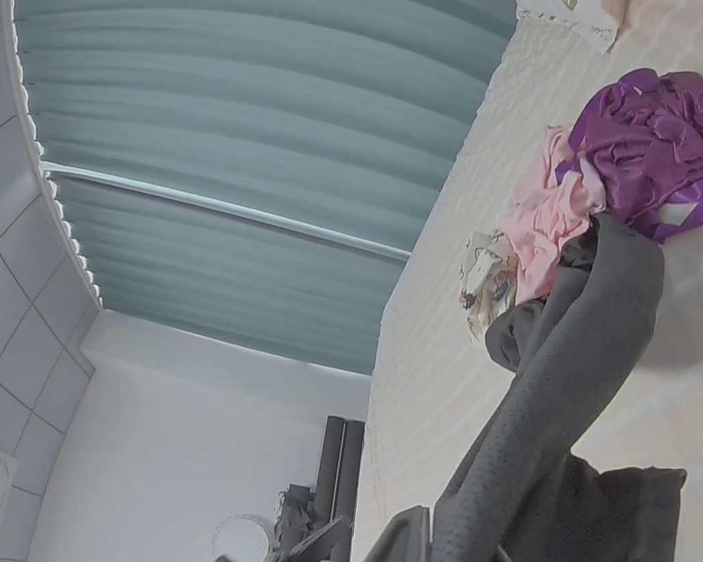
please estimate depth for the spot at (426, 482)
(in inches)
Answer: Close to 27.6 in.
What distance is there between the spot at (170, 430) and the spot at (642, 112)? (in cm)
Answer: Approximately 360.7 cm.
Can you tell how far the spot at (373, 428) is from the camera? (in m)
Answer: Somewhere near 1.463 m.
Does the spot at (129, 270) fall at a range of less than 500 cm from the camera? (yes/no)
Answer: Yes
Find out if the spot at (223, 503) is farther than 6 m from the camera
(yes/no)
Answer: No
